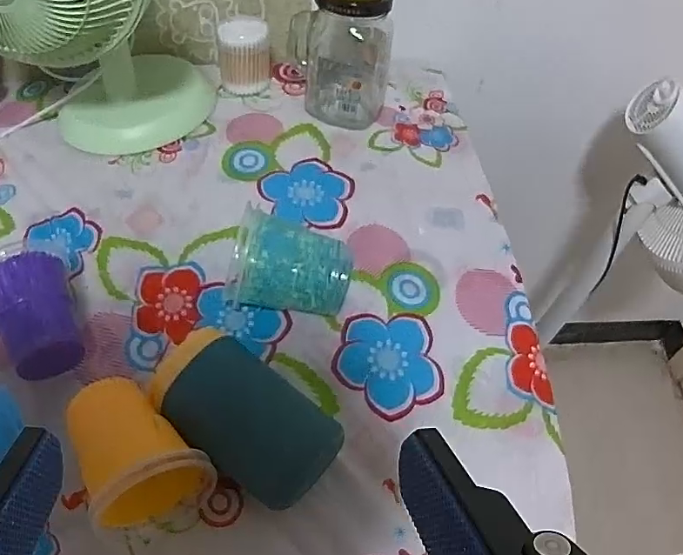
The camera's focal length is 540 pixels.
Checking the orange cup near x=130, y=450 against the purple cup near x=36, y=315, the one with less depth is the orange cup.
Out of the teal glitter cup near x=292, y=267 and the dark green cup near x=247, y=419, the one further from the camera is the teal glitter cup.
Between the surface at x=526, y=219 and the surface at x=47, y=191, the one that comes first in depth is the surface at x=47, y=191.
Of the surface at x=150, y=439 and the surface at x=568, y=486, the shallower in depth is the surface at x=150, y=439.
